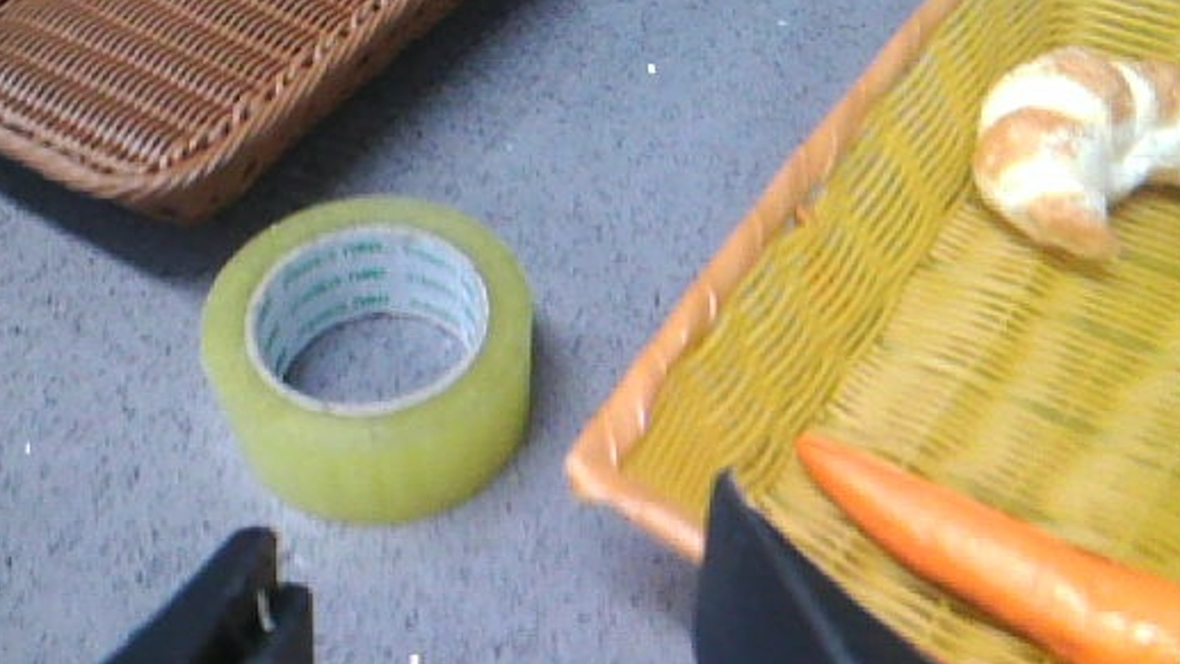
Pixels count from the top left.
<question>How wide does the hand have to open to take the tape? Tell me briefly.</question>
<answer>The width across the tape works out to 107 millimeters.</answer>
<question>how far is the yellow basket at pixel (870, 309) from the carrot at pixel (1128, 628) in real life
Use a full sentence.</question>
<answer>The straight-line distance between the carrot at pixel (1128, 628) and the yellow basket at pixel (870, 309) is 141 millimeters.</answer>
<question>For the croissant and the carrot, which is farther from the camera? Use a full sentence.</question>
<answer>Comparing the carrot and the croissant, the more distant object is the croissant.</answer>
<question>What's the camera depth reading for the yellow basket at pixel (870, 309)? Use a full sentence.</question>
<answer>Looking through the camera, the yellow basket at pixel (870, 309) is about 405 millimeters away.</answer>
